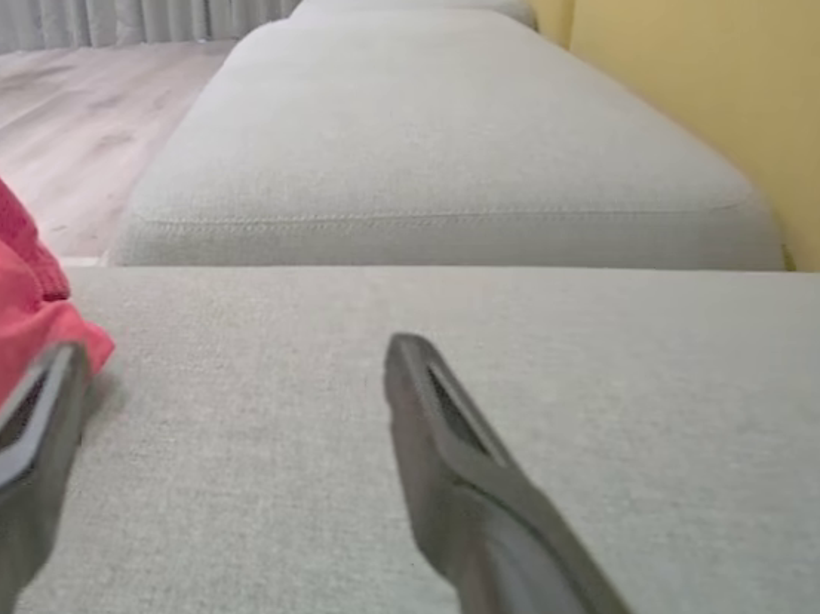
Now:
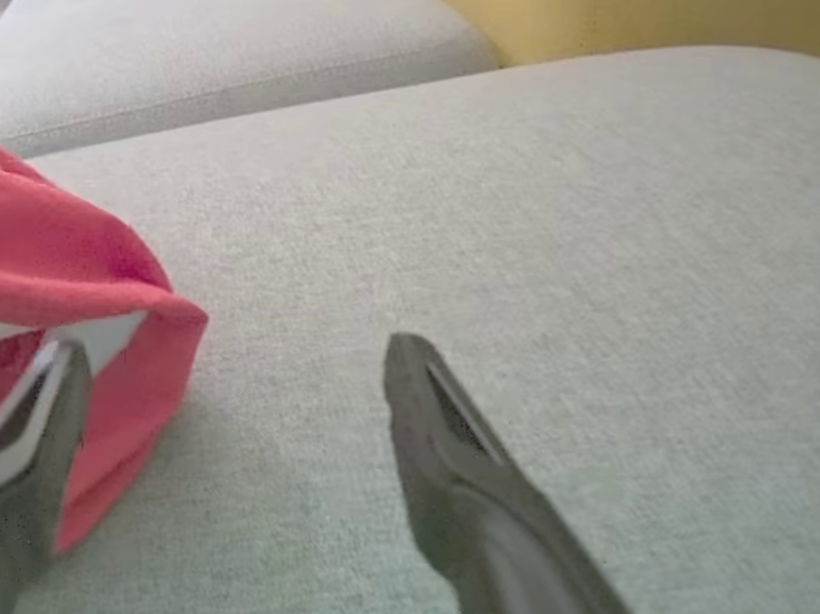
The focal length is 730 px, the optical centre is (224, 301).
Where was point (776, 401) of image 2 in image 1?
out of view
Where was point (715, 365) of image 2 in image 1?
out of view
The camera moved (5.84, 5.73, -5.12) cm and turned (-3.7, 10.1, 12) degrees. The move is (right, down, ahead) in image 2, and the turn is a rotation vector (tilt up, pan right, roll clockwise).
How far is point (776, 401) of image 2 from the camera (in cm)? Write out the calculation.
Match in image 1: out of view, so can't triangulate
Depth: about 20.1 cm
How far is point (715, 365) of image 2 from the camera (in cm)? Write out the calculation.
Match in image 1: out of view, so can't triangulate
Depth: about 21.5 cm
